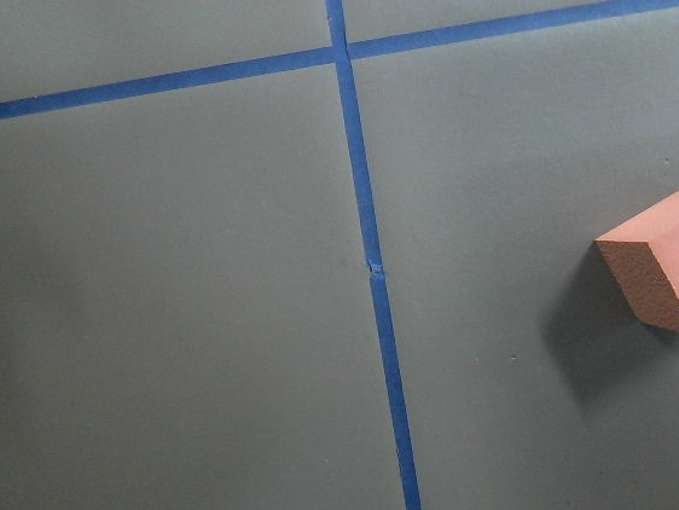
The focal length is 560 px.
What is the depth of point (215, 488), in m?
0.36
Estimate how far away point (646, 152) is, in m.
0.35
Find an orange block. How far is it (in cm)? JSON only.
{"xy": [659, 254], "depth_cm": 29.2}
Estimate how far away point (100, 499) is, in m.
0.36
